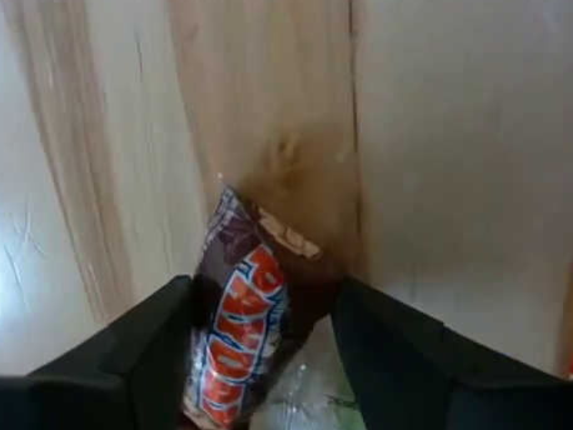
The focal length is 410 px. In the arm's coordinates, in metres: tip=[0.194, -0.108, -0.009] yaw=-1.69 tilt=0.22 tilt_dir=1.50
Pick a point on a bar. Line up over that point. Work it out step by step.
Bar: pixel (242, 329)
Where the gripper would land: (264, 291)
Gap right in the image ~ -0.004 m
Gap up in the image ~ -0.001 m
Image right, in the arm's axes = (cos(yaw), sin(yaw)) = (cos(-1.69), sin(-1.69)) = (-0.119, -0.993)
Image up, in the arm's axes = (-sin(yaw), cos(yaw)) = (0.993, -0.119)
Move = gap right * image right + gap up * image up = -0.004 * (-0.119, -0.993) + (-0.001) * (0.993, -0.119) = (-0.001, 0.004) m
Goal = tip + move = (0.194, -0.108) + (-0.001, 0.004) = (0.193, -0.104) m
Length of the move = sqrt((-0.001)**2 + 0.004**2) = 0.004 m
Lined up already (within 0.02 m)? 0.004 < 0.02, so yes
